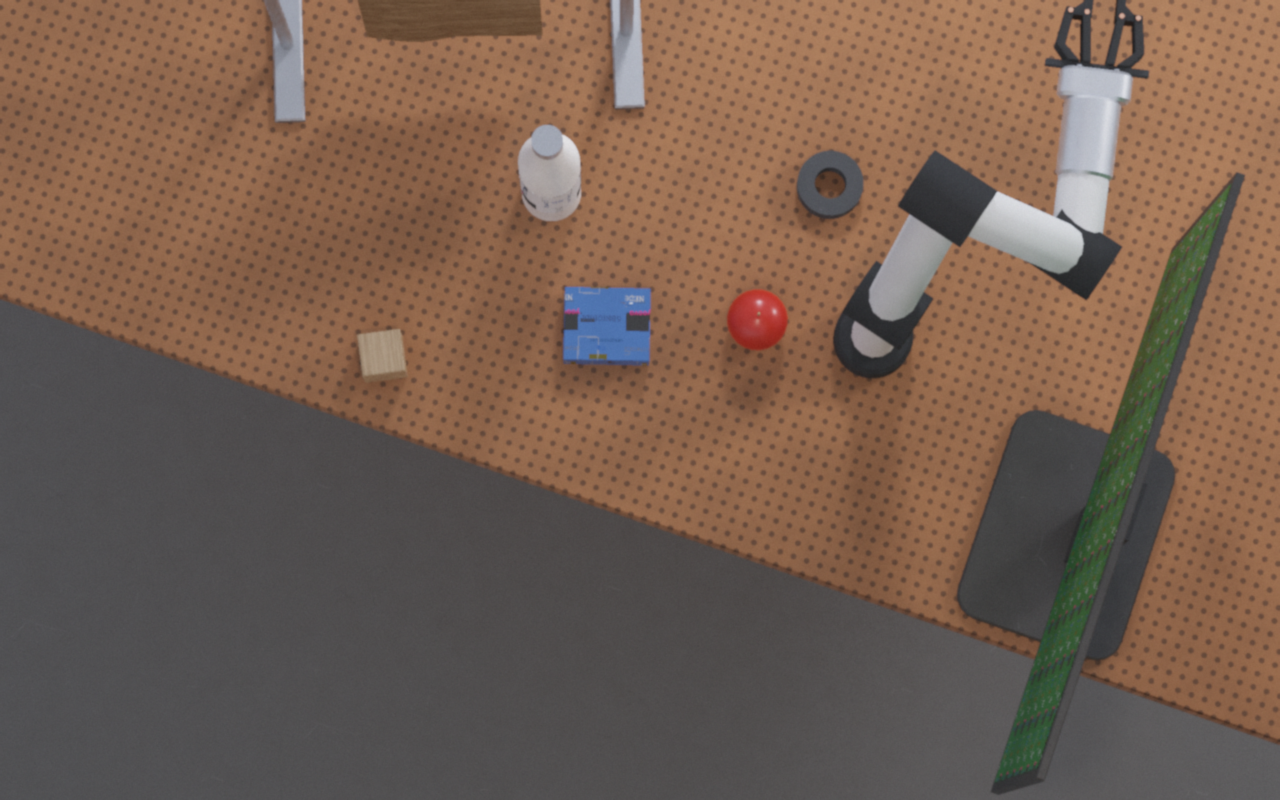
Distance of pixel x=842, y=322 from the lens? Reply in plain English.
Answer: I'd say 11.0 ft.
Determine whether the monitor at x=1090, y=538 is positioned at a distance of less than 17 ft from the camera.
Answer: Yes.
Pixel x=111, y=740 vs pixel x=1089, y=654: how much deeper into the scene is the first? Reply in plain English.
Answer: Pixel x=111, y=740 sits 2.4 ft further back.
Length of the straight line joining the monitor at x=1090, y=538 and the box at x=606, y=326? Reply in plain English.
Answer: 1.9 ft
